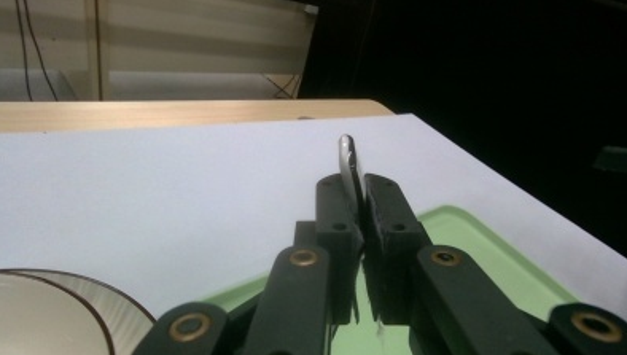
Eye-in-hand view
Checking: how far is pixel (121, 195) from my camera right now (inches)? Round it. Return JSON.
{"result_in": 11}
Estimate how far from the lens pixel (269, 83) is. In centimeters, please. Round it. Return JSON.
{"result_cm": 198}
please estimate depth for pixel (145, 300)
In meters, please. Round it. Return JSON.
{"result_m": 0.22}
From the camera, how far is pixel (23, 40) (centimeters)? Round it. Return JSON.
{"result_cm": 106}
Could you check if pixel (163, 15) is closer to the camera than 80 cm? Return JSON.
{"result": false}
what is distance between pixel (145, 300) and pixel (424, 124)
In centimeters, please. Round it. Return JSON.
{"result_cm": 58}
